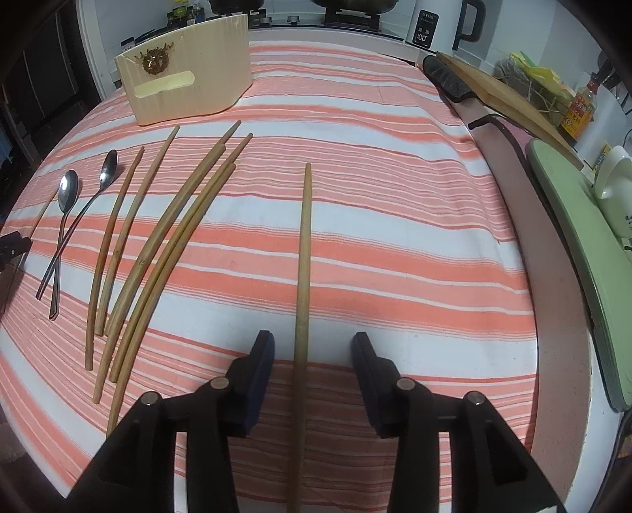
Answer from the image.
Which has the larger depth value, pixel <168, 354> or pixel <349, 474>?
pixel <168, 354>
Guess how far pixel <392, 167> is from the lens. (in centimeters)
18.5 centimetres
What distance separates pixel <499, 170> from pixel <392, 167> (centimeters)?
11.6 centimetres
